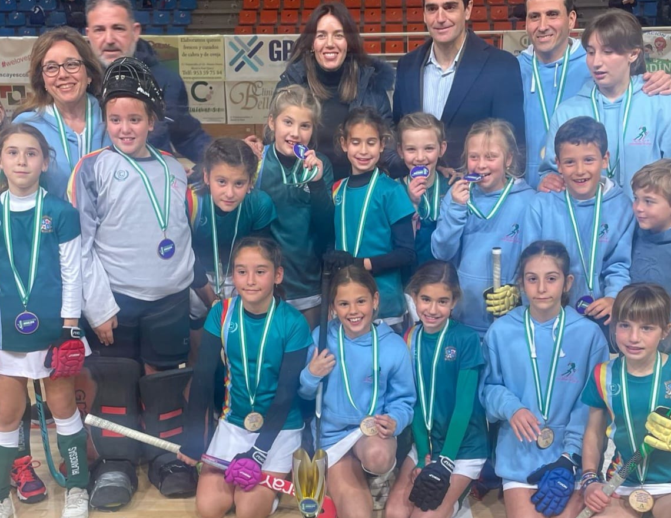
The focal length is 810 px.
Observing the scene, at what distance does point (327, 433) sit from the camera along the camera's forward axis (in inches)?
112

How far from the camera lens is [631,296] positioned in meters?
2.49

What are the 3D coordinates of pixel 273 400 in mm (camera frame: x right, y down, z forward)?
(-217, 495, 2828)

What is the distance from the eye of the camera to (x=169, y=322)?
2941 mm

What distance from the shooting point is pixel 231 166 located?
112 inches

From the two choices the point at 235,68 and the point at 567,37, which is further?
the point at 235,68

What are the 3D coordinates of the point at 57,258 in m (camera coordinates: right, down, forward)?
(-0.92, 0.00, 2.70)

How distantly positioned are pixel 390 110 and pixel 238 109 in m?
2.00

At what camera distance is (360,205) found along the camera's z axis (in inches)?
117

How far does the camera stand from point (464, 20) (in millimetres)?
3069

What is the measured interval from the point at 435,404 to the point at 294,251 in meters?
0.76

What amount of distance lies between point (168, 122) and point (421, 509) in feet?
5.58

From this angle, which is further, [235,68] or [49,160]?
[235,68]

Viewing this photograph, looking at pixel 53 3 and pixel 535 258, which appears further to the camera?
pixel 53 3

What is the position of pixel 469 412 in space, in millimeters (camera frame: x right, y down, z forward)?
(457, 523, 2760)

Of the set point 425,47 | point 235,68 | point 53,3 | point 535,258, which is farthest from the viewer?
point 53,3

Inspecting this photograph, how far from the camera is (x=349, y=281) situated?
276 cm

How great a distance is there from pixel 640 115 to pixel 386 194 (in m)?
0.94

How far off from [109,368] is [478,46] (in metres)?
1.82

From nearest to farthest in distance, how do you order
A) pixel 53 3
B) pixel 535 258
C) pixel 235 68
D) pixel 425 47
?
pixel 535 258 → pixel 425 47 → pixel 235 68 → pixel 53 3

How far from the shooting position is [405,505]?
275cm

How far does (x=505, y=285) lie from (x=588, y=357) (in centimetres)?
38

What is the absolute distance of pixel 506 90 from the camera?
9.97ft
